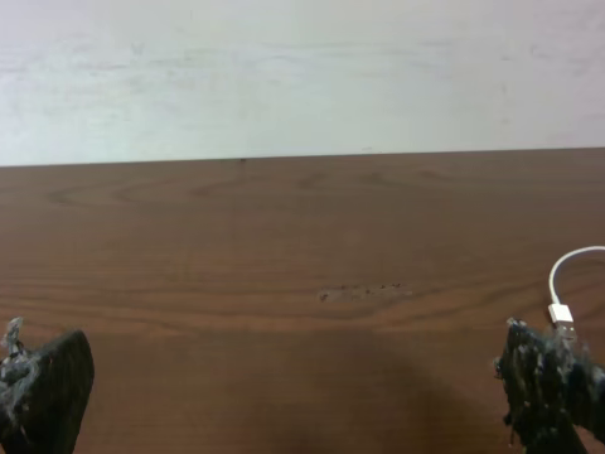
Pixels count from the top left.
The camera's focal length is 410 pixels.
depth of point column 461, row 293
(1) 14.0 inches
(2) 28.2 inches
1

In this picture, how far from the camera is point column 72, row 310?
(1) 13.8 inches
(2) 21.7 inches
1

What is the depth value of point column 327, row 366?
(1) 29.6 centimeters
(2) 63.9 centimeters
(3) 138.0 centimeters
1

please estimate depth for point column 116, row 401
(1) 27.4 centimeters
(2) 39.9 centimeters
1

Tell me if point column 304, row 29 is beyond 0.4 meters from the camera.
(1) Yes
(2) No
1

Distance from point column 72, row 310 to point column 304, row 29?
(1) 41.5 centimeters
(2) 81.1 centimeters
1

